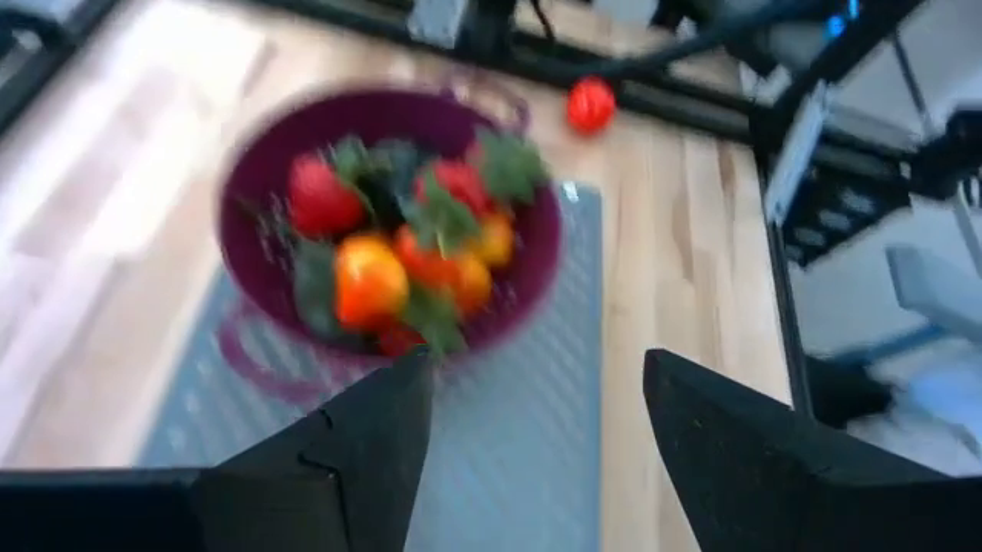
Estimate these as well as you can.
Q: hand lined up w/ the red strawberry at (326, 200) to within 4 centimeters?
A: no
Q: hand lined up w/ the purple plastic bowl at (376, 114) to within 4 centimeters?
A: no
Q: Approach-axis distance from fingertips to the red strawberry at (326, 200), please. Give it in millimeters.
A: 127 millimeters
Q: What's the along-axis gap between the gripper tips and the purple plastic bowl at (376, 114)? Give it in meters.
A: 0.185 meters
